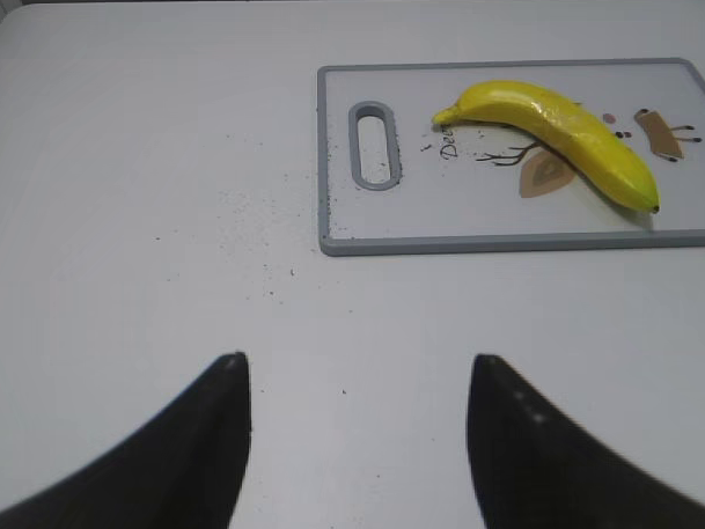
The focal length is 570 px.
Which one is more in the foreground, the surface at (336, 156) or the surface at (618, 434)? The surface at (618, 434).
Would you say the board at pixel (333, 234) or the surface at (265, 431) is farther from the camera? The board at pixel (333, 234).
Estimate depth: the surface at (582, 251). 16 inches.
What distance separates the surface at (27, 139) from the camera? 20 inches.
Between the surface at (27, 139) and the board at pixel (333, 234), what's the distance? 12 inches.
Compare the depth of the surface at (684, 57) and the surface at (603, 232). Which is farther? The surface at (684, 57).
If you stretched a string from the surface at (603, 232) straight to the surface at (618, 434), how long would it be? 6 inches.
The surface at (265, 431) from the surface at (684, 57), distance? 20 inches.
